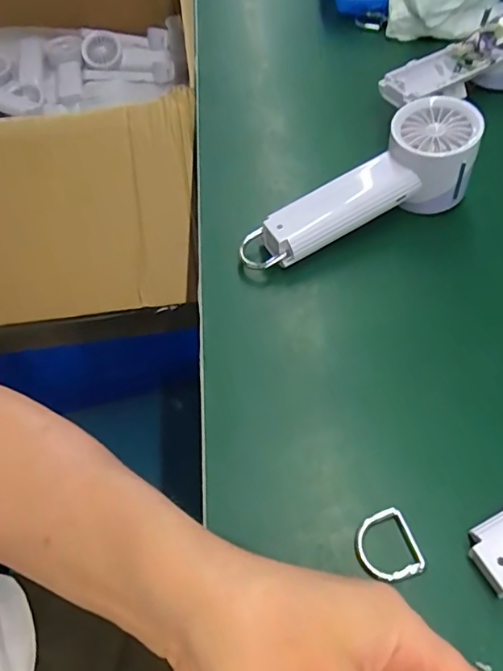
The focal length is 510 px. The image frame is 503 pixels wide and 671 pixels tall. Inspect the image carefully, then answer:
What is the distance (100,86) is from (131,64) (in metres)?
0.066

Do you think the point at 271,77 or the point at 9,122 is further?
the point at 271,77

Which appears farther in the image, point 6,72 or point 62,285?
point 6,72

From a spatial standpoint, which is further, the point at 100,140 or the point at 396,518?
the point at 100,140

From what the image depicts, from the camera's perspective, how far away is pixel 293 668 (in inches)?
7.01

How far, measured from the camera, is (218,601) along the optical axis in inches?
7.68

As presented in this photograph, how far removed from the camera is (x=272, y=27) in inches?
24.64

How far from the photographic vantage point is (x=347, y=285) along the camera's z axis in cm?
37.6

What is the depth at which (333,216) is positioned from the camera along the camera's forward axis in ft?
1.211

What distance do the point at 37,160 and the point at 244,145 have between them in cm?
25.4

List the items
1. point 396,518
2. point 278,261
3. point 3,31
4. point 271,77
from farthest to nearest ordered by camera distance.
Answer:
point 3,31
point 271,77
point 278,261
point 396,518

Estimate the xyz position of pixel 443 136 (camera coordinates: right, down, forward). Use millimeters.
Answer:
(137, -142, 366)

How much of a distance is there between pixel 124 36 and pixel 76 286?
18.47 inches

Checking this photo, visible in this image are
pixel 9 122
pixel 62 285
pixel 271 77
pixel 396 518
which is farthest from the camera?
pixel 62 285

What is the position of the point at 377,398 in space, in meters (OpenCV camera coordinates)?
(0.093, 0.046, 0.376)

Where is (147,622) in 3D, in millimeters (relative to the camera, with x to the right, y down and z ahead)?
(-44, 122, 218)

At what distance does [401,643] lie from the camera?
0.644ft

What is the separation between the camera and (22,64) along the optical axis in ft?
2.900

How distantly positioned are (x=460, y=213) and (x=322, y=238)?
0.433 feet

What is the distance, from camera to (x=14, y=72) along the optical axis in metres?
0.873

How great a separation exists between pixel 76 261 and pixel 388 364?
45.2 centimetres

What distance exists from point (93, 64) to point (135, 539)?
0.833 m

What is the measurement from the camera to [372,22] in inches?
22.28
